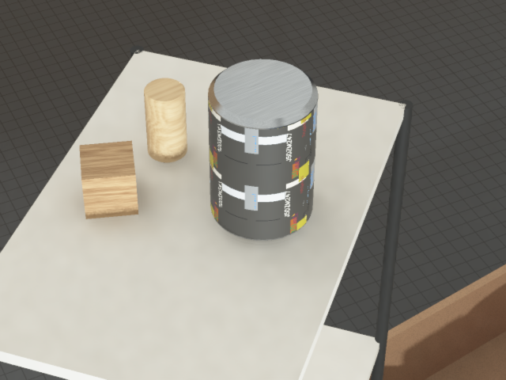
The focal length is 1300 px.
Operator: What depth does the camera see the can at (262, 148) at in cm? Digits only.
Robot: 85.6
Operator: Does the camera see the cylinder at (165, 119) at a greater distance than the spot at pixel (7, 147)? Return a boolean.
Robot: false
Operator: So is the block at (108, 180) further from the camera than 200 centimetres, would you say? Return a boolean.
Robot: false
